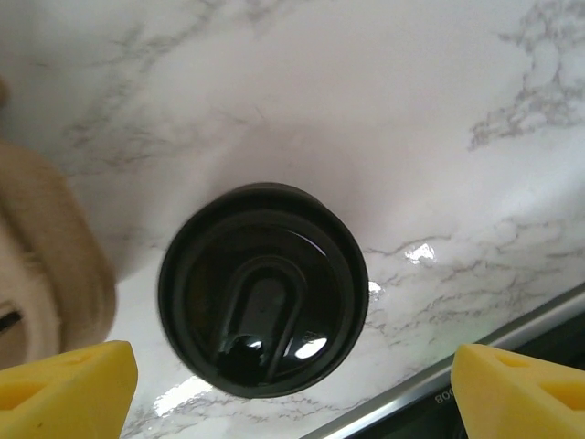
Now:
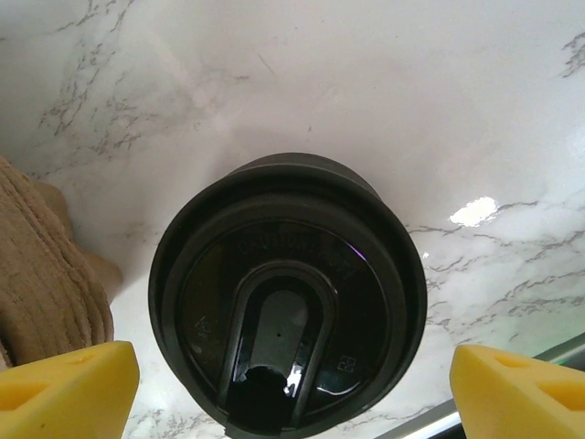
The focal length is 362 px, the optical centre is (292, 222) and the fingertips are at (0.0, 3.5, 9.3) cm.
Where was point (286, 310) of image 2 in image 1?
[268, 293]
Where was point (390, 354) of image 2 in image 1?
[341, 330]
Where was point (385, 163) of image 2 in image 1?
[344, 197]
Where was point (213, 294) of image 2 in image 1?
[215, 278]
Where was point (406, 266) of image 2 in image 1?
[355, 269]
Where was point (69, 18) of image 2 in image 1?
[103, 56]
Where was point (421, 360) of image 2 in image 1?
[362, 357]
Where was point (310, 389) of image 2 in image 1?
[281, 354]
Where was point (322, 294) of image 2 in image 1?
[296, 282]
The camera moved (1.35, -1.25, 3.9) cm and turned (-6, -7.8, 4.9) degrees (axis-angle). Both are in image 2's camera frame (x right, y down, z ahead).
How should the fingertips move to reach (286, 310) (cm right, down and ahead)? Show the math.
In image 1: (268, 293)
Lens distortion: small
Corrected for the turn = (268, 293) rotated by (6, 7.8, -4.9) degrees = (322, 254)
Disparity in y = 254 - 310 = -56 px
Pixels from centre = 254 - 222 = 32 px
Depth = (focal length * move down - pixels from centre * move ahead) / disparity = (362 * (-1.25) - 32 * 3.9) / (-56) = (-452.5 - 124.8) / (-56) = -577.3 / (-56) = 10.3 cm
Right of the camera = (x - centre x) * depth / focal length = (286 - 292) * 10.3 / 362 = -0.2 cm
Down from the camera = (y - centre y) * depth / focal length = (310 - 222) * 10.3 / 362 = 2.5 cm
From the fingertips = (right, down, depth) - fingertips = (-0.2, 2.5, 10.3) - (0.0, 3.5, 9.3) = (-0.2, -1.0, 1.0) cm
Would closing now pinch that exact spot? maybe
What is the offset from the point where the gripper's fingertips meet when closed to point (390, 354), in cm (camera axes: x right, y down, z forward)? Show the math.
In image 1: (341, 330)
Lens distortion: small
Corrected for the turn = (341, 330) rotated by (6, 7.8, -4.9) degrees = (398, 286)
Disparity in y = 286 - 354 = -68 px
Pixels from centre = 286 - 222 = 64 px
Depth = (focal length * move down - pixels from centre * move ahead) / disparity = (362 * (-1.25) - 64 * 3.9) / (-68) = (-452.5 - 249.6) / (-68) = -702.1 / (-68) = 10.3 cm
Right of the camera = (x - centre x) * depth / focal length = (390 - 292) * 10.3 / 362 = 2.8 cm
Down from the camera = (y - centre y) * depth / focal length = (354 - 222) * 10.3 / 362 = 3.8 cm
From the fingertips = (right, down, depth) - fingertips = (2.8, 3.8, 10.3) - (0.0, 3.5, 9.3) = (2.8, 0.3, 1.0) cm
Would closing now pinch that exact spot? maybe
